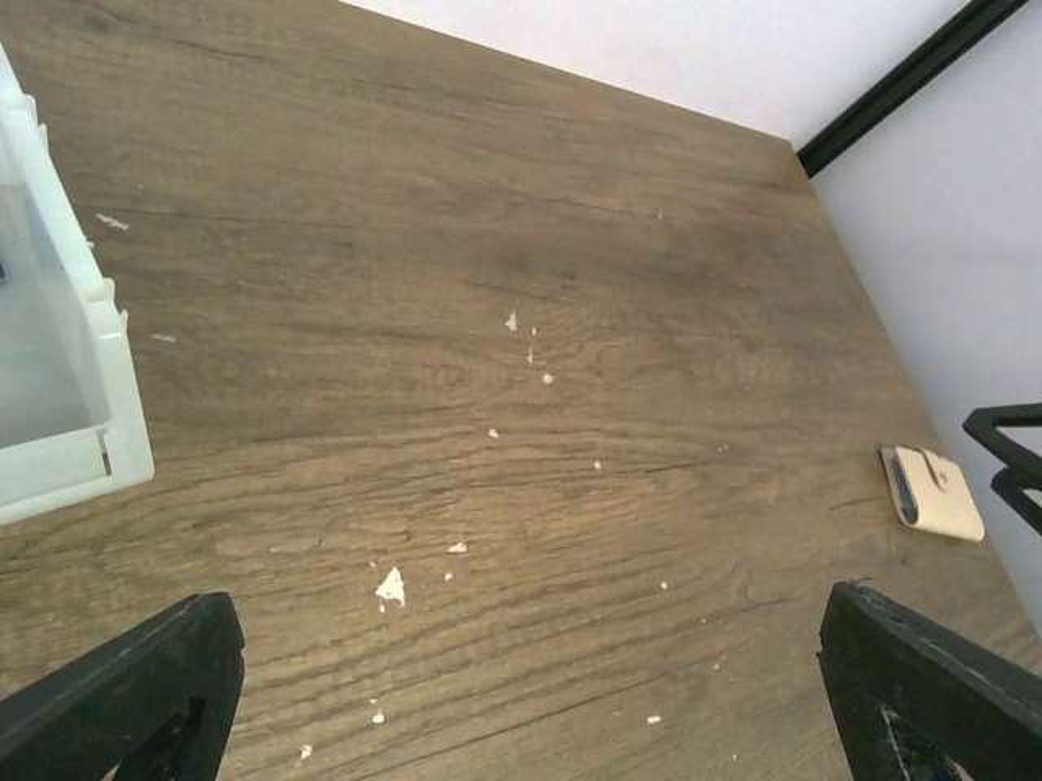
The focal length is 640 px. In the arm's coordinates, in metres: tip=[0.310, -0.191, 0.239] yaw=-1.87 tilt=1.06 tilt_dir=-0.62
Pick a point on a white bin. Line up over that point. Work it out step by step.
White bin: pixel (74, 438)
Where the gripper would land: (263, 722)
Error right in the picture ≈ -0.093 m
Error up in the picture ≈ 0.087 m
Picture right, in the arm's axes = (cos(yaw), sin(yaw)) = (cos(-1.87), sin(-1.87)) = (-0.295, -0.956)
Picture up, in the arm's axes = (-sin(yaw), cos(yaw)) = (0.956, -0.295)
Move = error right * picture right + error up * picture up = -0.093 * (-0.295, -0.956) + 0.087 * (0.956, -0.295) = (0.111, 0.063) m
New position = tip + move = (0.310, -0.191) + (0.111, 0.063) = (0.421, -0.128) m
Length of the move = sqrt(0.111^2 + 0.063^2) = 0.128 m
Lined up before moving (within 0.02 m)? 0.128 >= 0.02, so no
